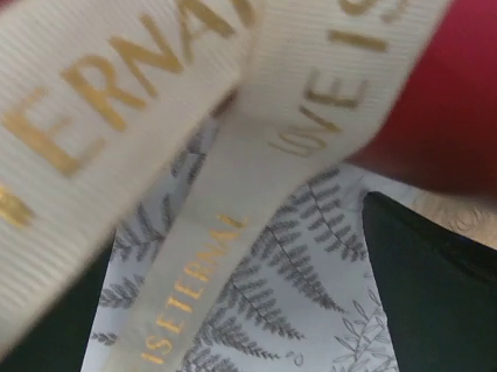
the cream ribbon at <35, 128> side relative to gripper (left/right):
left
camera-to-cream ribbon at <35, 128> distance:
56 millimetres
